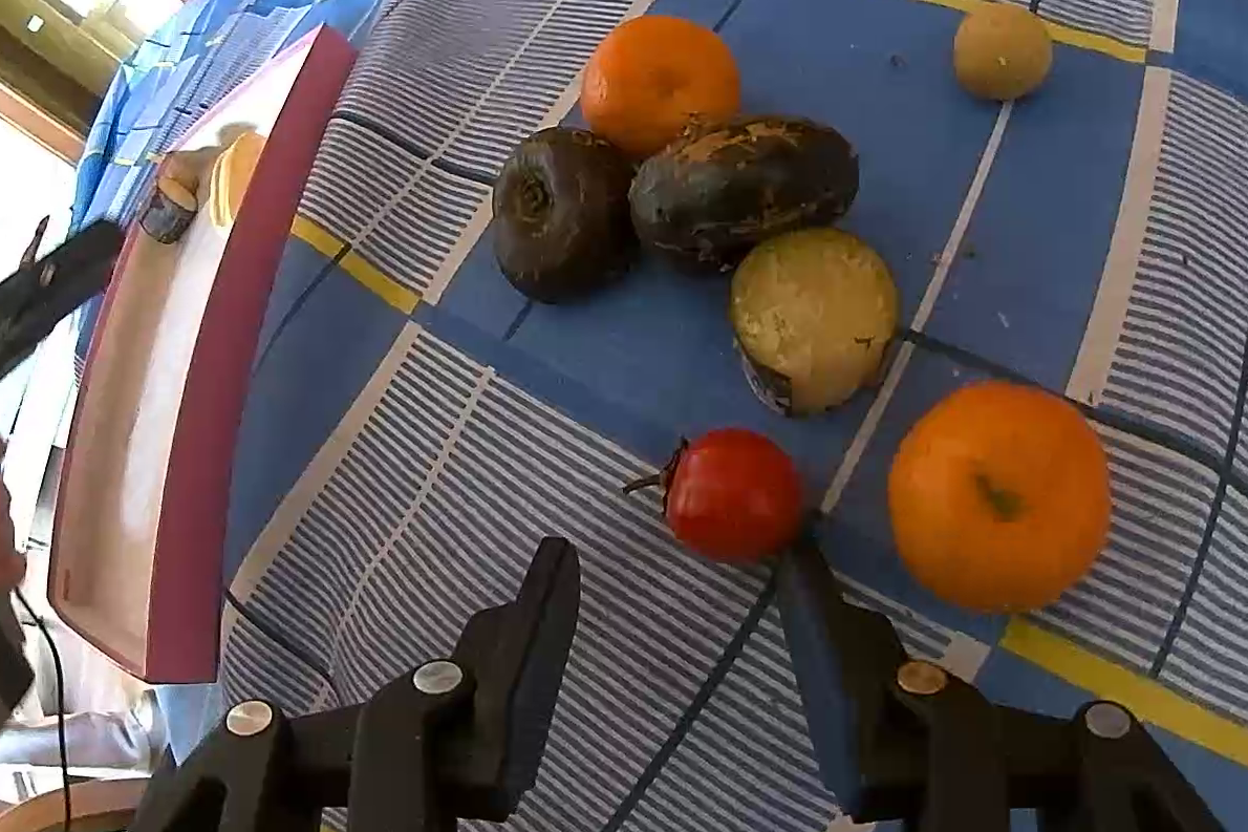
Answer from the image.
Please work out how wide the glossy red fruit located at (729,485) is. Measure in cm. Return JSON.
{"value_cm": 2.7}
Depth estimate for the glossy red fruit located at (729,485), please. Measure in cm. Return JSON.
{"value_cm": 11.3}
Estimate the true distance between the small tan ball located at (1003,44) and the smaller orange located at (665,72). Measure in cm. Return JSON.
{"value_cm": 8.7}
If I'm looking through this camera, how far away is the smaller orange located at (665,72) in cm? Return JSON.
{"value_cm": 14.6}
